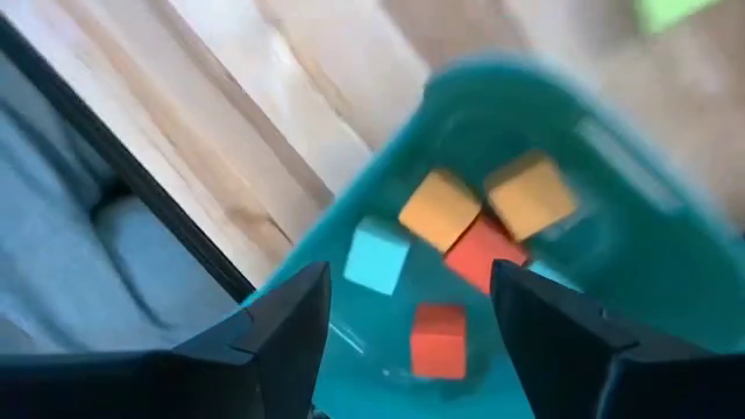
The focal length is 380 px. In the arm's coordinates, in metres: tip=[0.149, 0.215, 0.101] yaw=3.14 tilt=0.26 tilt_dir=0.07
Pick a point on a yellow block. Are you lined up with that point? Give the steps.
Yellow block: at (440, 210)
Where the gripper would land: (443, 196)
Gap right in the picture ≈ 0.000 m
Gap up in the picture ≈ -0.006 m
Picture right, in the arm's axes = (cos(yaw), sin(yaw)) = (cos(3.14), sin(3.14)) = (-1.000, 0.002)
Picture up, in the arm's axes = (-sin(yaw), cos(yaw)) = (-0.002, -1.000)
Move = gap right × picture right + gap up × picture up = 0.000 × (-1.000, 0.002) + (-0.006) × (-0.002, -1.000) = (0.000, 0.006) m
Goal = tip + move = (0.149, 0.215) + (0.000, 0.006) = (0.149, 0.221) m
Length of the move = √(0.000² + 0.006²) = 0.006 m
Lined up (within 0.02 m)? 0.006 < 0.02, so yes
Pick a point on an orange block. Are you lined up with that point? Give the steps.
Orange block: at (438, 333)
Where the gripper would land: (443, 196)
Gap right in the picture ≈ 0.002 m
Gap up in the picture ≈ -0.080 m
Picture right, in the arm's axes = (cos(yaw), sin(yaw)) = (cos(3.14), sin(3.14)) = (-1.000, 0.002)
Picture up, in the arm's axes = (-sin(yaw), cos(yaw)) = (-0.002, -1.000)
Move = gap right × picture right + gap up × picture up = 0.002 × (-1.000, 0.002) + (-0.080) × (-0.002, -1.000) = (-0.002, 0.080) m
Goal = tip + move = (0.149, 0.215) + (-0.002, 0.080) = (0.147, 0.295) m
Length of the move = √((-0.002)² + 0.080²) = 0.080 m
Lined up (within 0.02 m)? 0.080 ≥ 0.02, so no
